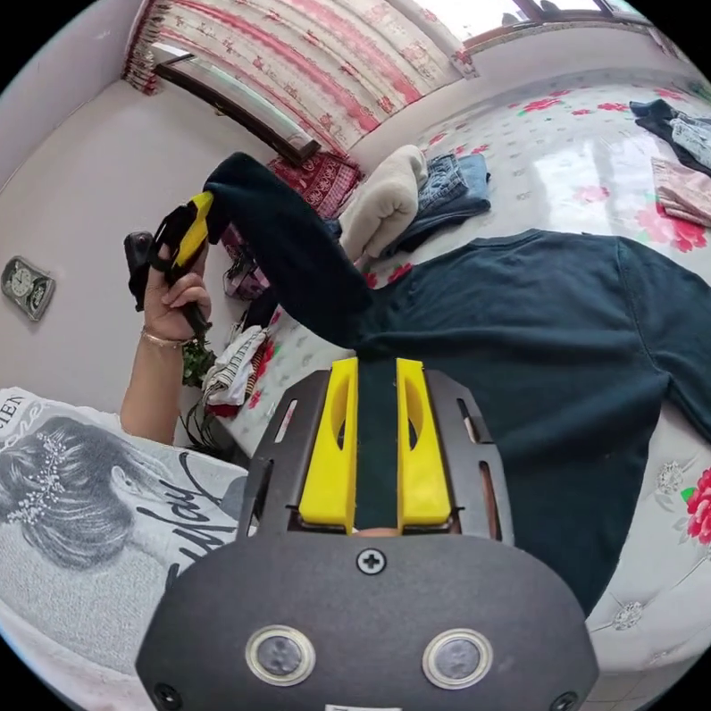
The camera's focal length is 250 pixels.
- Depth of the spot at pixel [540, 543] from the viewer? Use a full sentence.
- The spot at pixel [540, 543] lies at roughly 7.5in from the camera.
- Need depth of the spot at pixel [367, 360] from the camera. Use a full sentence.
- The estimated depth of the spot at pixel [367, 360] from the camera is 23.1in.
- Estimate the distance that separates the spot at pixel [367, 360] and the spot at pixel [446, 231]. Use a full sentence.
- The direct distance between the spot at pixel [367, 360] and the spot at pixel [446, 231] works out to 17.5in.
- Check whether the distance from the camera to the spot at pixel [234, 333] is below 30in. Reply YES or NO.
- NO.
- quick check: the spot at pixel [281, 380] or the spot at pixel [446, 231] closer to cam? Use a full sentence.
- The nearer to the camera, of the spot at pixel [281, 380] and the spot at pixel [446, 231], is the spot at pixel [446, 231].
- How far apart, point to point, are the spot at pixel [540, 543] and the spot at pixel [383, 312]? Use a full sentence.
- The distance separating the spot at pixel [540, 543] and the spot at pixel [383, 312] is roughly 22.7in.
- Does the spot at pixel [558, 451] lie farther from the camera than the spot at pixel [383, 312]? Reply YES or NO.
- NO.
